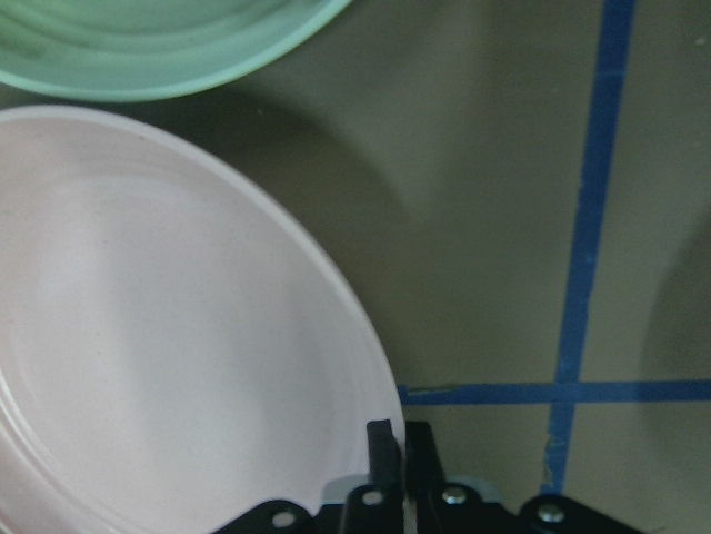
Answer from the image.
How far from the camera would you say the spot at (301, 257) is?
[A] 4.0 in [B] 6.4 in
B
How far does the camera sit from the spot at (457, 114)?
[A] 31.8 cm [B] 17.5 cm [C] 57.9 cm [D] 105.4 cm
B
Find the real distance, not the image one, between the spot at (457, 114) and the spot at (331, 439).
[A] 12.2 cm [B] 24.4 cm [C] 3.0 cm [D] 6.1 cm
A
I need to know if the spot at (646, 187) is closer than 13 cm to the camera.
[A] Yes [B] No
B
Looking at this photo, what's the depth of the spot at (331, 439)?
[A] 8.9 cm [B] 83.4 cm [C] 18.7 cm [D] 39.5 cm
C
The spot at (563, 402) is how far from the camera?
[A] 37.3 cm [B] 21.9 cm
B
